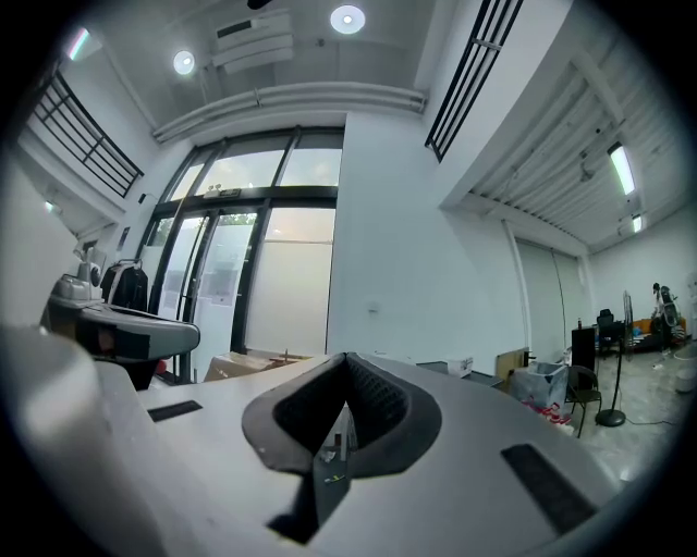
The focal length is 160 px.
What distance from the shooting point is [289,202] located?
204.2 centimetres

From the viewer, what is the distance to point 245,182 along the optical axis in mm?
2113

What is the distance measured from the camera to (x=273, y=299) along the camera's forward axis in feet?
5.576

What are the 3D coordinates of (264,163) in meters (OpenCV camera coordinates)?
(-1.391, -1.861, 2.240)

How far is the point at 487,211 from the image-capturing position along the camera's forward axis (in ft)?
5.677

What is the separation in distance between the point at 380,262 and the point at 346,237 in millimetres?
404

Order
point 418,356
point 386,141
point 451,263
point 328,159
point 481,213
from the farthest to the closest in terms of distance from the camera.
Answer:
1. point 328,159
2. point 386,141
3. point 481,213
4. point 451,263
5. point 418,356

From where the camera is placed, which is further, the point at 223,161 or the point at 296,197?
the point at 223,161

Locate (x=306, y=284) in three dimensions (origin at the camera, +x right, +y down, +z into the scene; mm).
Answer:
(-455, 89, 1760)

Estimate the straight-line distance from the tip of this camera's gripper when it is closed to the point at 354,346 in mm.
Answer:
1318

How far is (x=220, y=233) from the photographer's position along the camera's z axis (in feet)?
6.171

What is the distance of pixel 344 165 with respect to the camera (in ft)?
6.049

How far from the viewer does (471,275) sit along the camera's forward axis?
1.532 meters

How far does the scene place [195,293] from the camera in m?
1.632

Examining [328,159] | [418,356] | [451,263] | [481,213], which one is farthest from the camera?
[328,159]

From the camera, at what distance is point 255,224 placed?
1895 mm

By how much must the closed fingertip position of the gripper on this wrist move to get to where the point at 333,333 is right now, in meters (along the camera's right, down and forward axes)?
(-0.116, 0.425, 1.226)

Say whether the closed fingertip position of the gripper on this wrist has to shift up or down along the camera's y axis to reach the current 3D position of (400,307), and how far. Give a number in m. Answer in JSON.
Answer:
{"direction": "down", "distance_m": 0.223}

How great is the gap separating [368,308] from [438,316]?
2.192 ft

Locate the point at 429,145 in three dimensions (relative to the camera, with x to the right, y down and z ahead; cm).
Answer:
(130.1, -210.6, 207.7)

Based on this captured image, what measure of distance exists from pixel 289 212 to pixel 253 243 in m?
0.609

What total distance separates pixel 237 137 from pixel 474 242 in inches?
186.10

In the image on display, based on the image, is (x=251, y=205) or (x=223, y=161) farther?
(x=223, y=161)

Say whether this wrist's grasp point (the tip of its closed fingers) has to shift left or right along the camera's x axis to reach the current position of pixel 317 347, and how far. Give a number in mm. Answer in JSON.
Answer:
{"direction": "left", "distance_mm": 307}

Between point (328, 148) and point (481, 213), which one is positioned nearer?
point (481, 213)

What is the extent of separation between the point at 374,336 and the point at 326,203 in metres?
1.700

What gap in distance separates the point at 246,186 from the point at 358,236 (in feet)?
6.473
